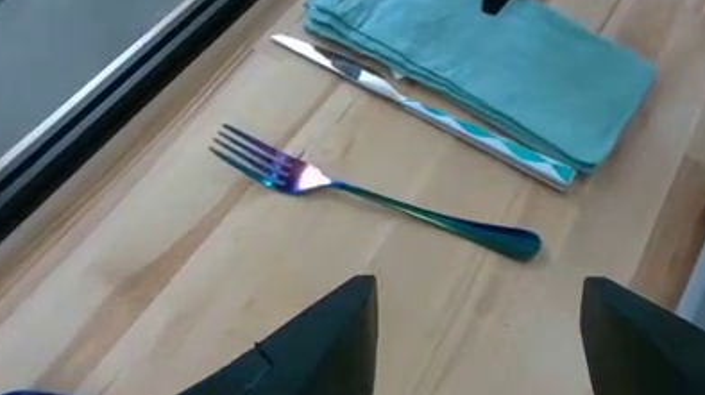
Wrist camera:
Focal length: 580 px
the knife seen at column 369, row 81 position wrt fingertips = left by 5.7 centimetres; up by 0.0 centimetres; forward by 30.9 centimetres
the fork seen at column 500, row 238 distance from fingertips = 23.8 centimetres
